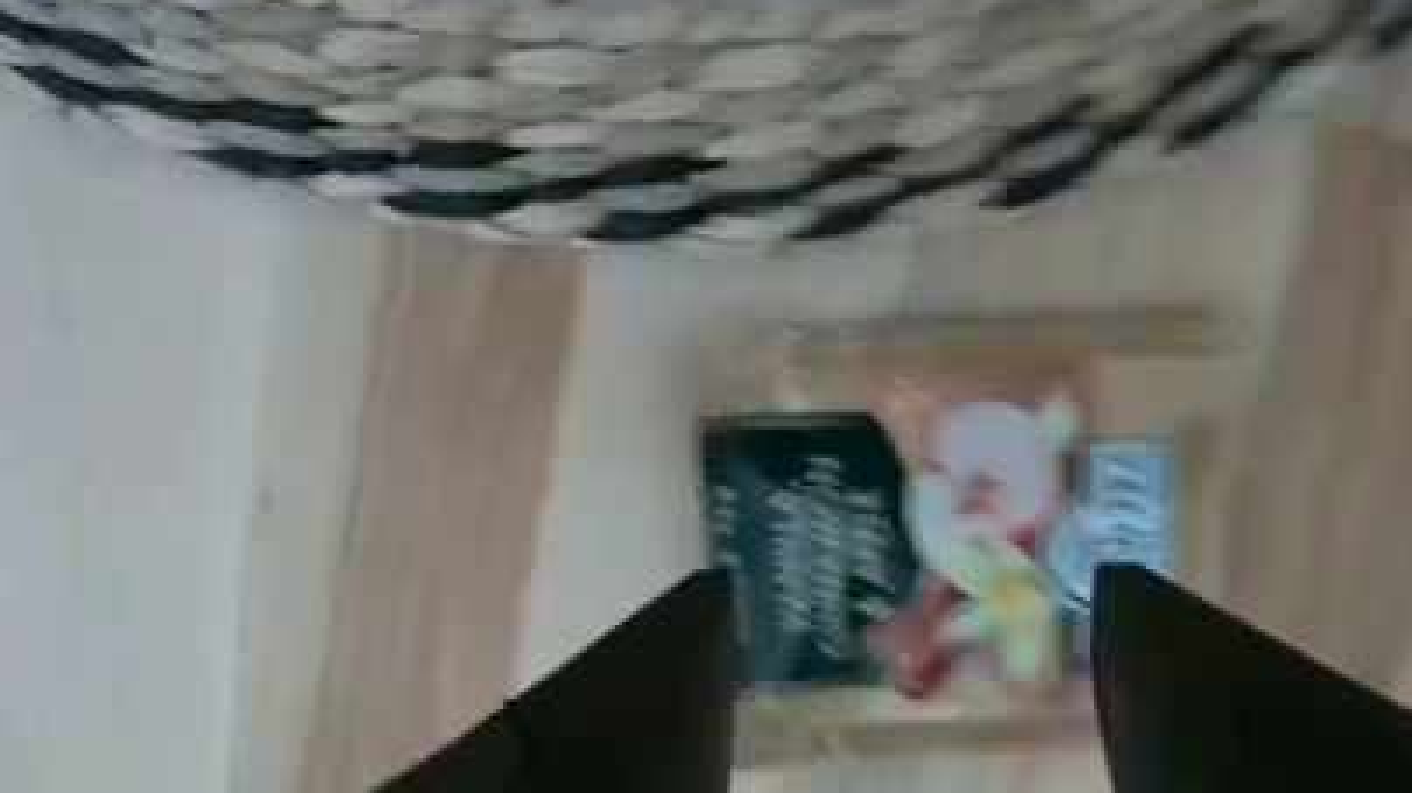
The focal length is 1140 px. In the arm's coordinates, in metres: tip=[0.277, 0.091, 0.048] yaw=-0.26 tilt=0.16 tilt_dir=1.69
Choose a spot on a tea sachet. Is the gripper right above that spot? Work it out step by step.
Tea sachet: at (934, 529)
Going straight down, the gripper lands at: (912, 492)
Offset right in the picture ≈ 0.003 m
Offset up in the picture ≈ -0.004 m
Picture right, in the arm's axes = (cos(yaw), sin(yaw)) = (cos(-0.26), sin(-0.26)) = (0.966, -0.257)
Picture up, in the arm's axes = (-sin(yaw), cos(yaw)) = (0.257, 0.966)
Move = offset right · picture right + offset up · picture up = 0.003 · (0.966, -0.257) + (-0.004) · (0.257, 0.966) = (0.002, -0.005) m
New position = tip + move = (0.277, 0.091) + (0.002, -0.005) = (0.279, 0.086) m
Distance to move = √(0.002² + (-0.005)²) = 0.005 m
Lined up (within 0.02 m)? 0.005 < 0.02, so yes
